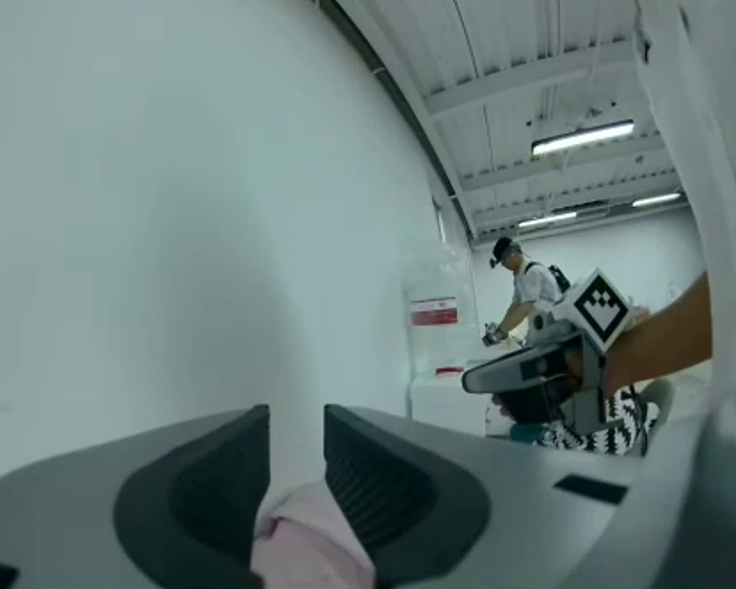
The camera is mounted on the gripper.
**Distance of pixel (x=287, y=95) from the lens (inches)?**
24.3

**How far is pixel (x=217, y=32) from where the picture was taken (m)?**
0.395

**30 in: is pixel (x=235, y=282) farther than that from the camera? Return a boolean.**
false

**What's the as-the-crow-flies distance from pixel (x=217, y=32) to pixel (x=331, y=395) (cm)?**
92.2

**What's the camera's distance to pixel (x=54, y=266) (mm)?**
162

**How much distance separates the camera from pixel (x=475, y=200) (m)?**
4.393

